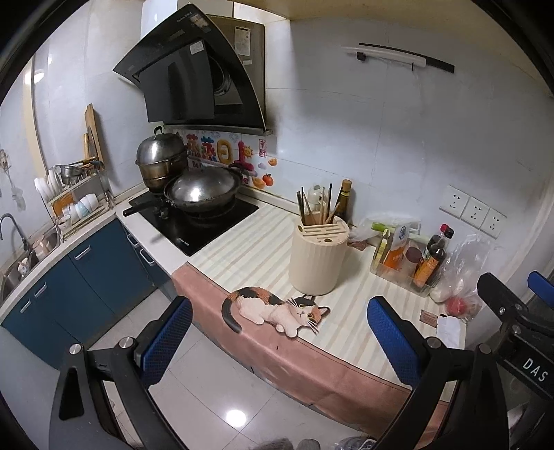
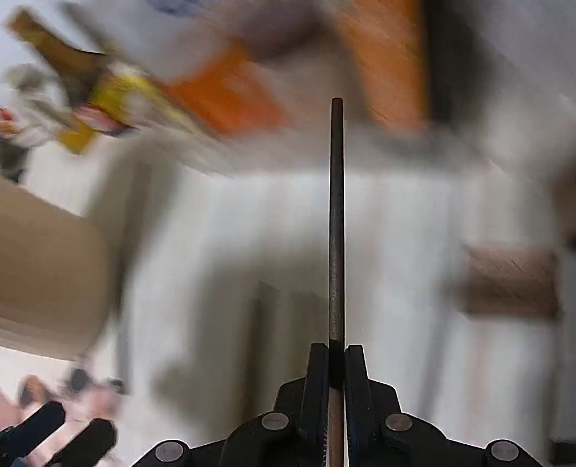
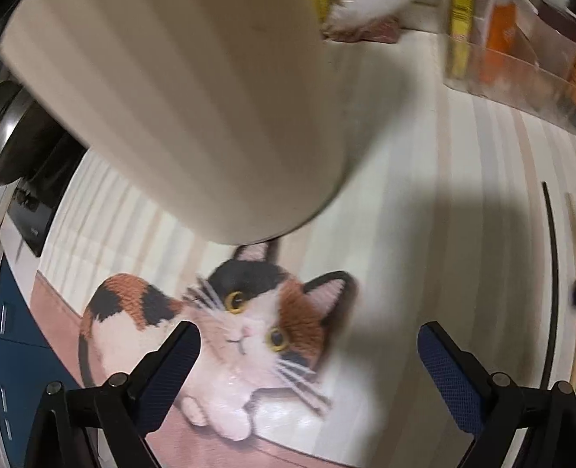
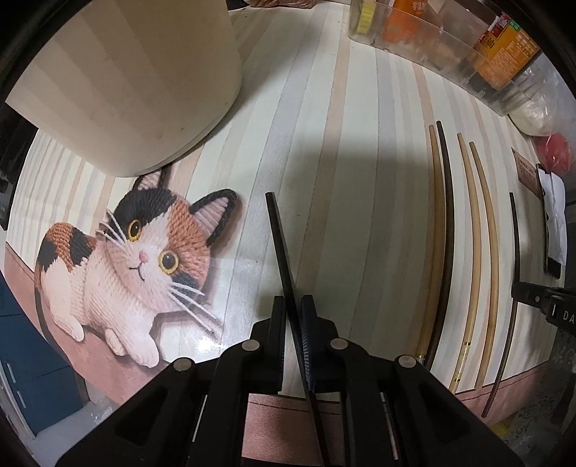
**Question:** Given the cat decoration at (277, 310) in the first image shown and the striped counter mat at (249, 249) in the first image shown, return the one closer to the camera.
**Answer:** cat decoration

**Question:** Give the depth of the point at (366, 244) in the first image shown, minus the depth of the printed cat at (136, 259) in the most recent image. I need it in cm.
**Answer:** 63.8

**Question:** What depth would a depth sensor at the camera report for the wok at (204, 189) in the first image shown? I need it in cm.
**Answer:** 77.5

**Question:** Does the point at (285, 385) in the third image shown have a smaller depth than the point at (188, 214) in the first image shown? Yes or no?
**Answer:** Yes.

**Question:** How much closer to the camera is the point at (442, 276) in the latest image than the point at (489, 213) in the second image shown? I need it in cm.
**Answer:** 7.5

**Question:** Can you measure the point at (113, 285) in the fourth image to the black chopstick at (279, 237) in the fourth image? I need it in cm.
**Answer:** 13.3

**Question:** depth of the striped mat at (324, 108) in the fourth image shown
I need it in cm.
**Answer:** 14.1

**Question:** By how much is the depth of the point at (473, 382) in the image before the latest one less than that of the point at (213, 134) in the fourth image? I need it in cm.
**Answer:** 8.2

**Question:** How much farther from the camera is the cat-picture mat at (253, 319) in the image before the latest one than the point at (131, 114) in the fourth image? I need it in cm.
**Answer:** 9.4

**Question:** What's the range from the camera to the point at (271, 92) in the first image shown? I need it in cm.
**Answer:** 67.2

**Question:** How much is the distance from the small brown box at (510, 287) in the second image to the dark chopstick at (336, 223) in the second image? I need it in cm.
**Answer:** 13.3

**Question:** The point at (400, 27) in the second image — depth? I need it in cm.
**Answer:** 13.1

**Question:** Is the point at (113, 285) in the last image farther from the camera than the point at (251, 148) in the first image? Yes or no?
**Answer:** No.

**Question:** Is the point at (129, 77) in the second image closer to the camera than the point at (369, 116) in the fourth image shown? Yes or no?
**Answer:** No.

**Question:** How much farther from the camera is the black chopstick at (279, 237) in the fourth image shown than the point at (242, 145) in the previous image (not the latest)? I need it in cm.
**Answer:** 2.2

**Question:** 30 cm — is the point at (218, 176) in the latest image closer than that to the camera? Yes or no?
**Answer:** Yes.

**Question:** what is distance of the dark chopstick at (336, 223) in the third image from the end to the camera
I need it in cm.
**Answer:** 13.4

